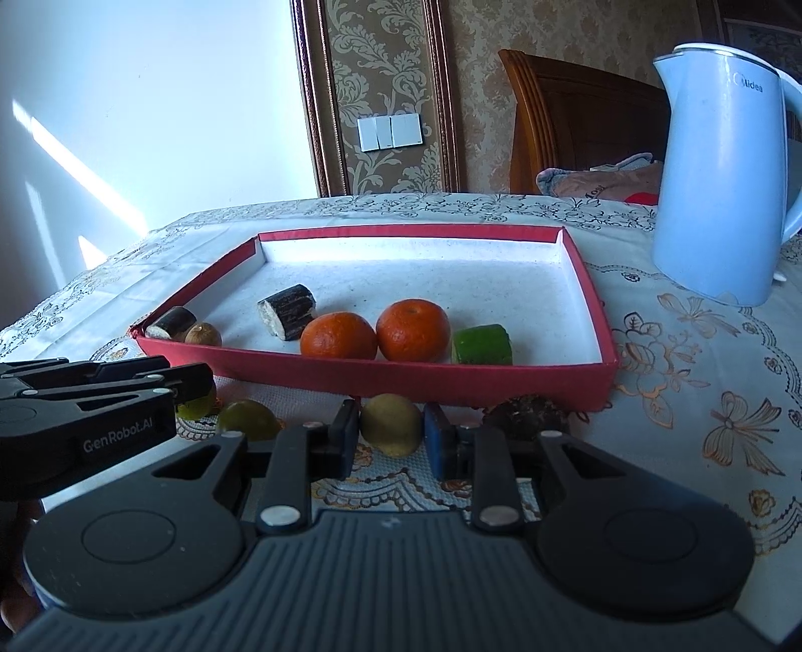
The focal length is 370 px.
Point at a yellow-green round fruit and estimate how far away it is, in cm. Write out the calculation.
Pixel: (391, 424)
Edge pixels: (377, 448), (408, 399)
Size in pixels = √((408 − 377)² + (448 − 399)²) = 58 px
True size ≈ 2.1 cm
Depth = focal length × true size / size in pixels = 370 × 2.1 / 58 = 13.4 cm
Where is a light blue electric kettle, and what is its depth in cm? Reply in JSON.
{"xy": [703, 236], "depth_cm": 23.4}
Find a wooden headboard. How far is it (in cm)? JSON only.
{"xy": [577, 116], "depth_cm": 101.6}
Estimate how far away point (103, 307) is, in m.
0.368
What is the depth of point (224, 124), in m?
0.781
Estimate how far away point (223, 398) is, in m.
0.211
